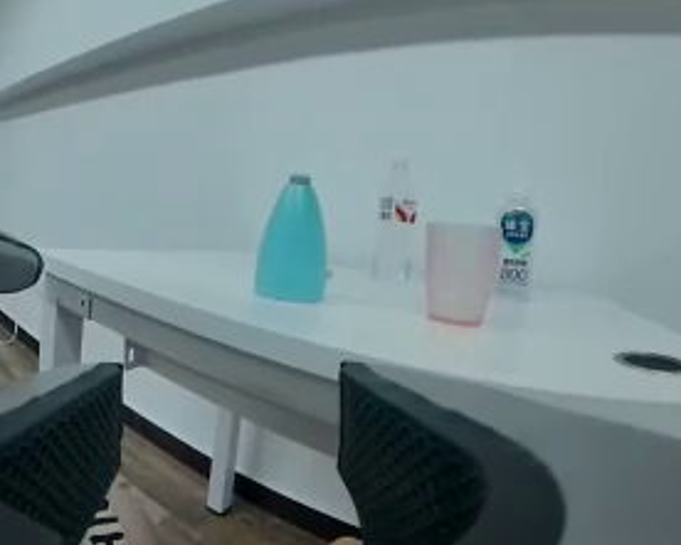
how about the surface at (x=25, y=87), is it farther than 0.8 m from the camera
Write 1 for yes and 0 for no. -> 1
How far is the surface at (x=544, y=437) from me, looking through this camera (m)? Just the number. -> 0.23
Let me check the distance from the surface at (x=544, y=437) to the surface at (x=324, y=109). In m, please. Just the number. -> 0.91
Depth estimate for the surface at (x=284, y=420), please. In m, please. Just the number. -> 0.37
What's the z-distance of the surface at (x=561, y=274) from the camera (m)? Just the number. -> 0.79
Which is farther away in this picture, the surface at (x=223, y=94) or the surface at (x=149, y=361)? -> surface at (x=223, y=94)
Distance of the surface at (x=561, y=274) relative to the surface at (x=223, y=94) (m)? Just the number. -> 1.05
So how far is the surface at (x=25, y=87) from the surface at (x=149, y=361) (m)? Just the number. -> 2.08
